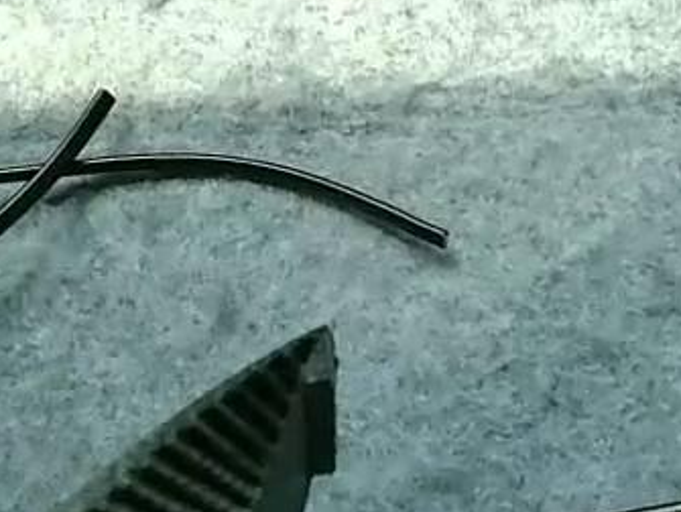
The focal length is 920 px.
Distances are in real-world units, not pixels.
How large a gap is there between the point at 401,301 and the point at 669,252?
6.1 centimetres

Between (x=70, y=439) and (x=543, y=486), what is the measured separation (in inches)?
4.30

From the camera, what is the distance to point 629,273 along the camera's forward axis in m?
0.201

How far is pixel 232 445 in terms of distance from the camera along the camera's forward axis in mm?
109

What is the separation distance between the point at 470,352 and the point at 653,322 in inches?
1.59

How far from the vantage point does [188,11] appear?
0.239 meters

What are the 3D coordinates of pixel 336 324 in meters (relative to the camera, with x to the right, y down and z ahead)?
(-0.001, 0.016, 0.212)

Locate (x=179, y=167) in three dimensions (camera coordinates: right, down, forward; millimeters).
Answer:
(-40, -22, 229)

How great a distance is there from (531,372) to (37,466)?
0.116 meters

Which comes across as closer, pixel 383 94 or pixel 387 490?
pixel 387 490

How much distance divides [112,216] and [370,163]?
0.066 metres

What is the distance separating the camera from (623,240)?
20.3 centimetres

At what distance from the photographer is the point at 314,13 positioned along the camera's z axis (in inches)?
9.12

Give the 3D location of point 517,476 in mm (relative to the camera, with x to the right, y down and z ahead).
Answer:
(38, 47, 198)

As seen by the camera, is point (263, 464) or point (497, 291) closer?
point (263, 464)

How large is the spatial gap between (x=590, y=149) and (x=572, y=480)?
7.4 centimetres

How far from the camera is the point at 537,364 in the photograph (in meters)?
0.201

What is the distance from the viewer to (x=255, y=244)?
220 millimetres

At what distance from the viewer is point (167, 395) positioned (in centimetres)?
21.6

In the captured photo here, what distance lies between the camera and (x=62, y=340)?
22.5cm

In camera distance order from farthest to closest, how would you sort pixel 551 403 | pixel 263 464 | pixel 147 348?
pixel 147 348, pixel 551 403, pixel 263 464

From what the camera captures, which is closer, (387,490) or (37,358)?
(387,490)

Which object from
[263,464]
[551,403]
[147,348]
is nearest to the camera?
[263,464]
